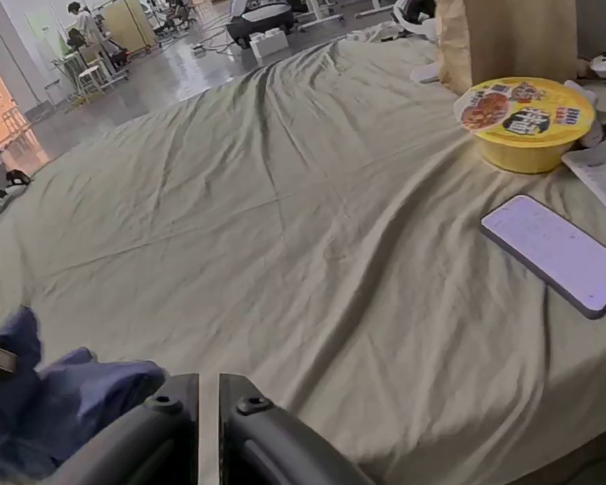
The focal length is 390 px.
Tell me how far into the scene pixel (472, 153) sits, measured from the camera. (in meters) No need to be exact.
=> 0.50 meters
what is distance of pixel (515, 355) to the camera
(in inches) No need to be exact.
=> 11 inches
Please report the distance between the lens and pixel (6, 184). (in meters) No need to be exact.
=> 1.01 meters
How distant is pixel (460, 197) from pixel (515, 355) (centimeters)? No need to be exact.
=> 21 centimeters
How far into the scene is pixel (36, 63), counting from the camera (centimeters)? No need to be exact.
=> 537 centimeters
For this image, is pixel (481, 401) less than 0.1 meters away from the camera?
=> no
